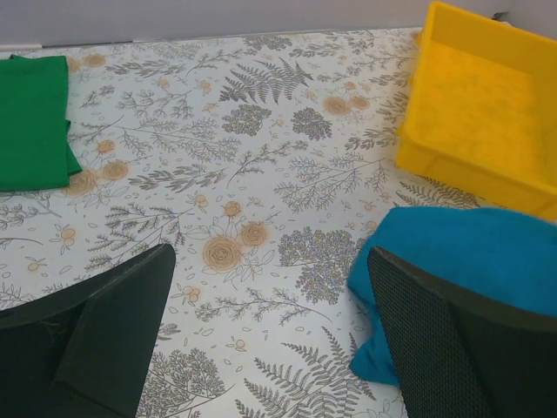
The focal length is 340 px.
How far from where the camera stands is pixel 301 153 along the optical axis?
0.45 meters

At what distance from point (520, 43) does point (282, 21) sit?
1.373ft

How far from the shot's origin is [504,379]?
6.2 centimetres

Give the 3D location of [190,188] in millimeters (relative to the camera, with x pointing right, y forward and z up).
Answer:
(-94, 393, 27)

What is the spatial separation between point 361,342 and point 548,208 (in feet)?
0.98

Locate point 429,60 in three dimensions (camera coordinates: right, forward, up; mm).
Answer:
(281, 601, 270)

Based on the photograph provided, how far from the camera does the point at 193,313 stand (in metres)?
0.32

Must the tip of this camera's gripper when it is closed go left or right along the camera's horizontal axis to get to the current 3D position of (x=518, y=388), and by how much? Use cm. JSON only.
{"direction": "right", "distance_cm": 4.5}

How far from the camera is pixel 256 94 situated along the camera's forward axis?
1.615ft

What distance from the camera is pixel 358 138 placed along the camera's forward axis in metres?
0.48

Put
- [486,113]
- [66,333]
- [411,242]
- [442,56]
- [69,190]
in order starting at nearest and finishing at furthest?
[66,333] < [411,242] < [69,190] < [486,113] < [442,56]

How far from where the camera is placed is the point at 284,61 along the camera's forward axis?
1.776ft

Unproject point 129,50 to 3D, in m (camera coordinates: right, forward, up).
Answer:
(-0.211, 0.501, 0.239)

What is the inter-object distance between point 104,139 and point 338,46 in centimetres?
41.4

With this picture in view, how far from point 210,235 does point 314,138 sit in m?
0.20

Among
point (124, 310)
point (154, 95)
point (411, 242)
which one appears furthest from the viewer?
point (154, 95)

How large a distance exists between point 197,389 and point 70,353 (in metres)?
0.25

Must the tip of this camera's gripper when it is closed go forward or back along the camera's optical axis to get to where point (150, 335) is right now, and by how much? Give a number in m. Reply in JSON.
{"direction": "back", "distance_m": 0.026}

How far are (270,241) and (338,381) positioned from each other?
0.15 m

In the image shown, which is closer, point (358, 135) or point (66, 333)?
point (66, 333)

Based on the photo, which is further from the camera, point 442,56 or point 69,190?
point 442,56

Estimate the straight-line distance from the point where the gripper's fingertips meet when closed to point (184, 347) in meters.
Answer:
0.20

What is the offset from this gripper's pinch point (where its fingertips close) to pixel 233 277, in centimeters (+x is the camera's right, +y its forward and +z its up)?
(-3.7, 19.7, -4.8)

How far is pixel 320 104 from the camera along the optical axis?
0.50 m

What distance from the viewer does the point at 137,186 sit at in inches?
15.13

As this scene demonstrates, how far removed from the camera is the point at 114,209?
366 millimetres

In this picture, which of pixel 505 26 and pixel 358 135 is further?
pixel 505 26
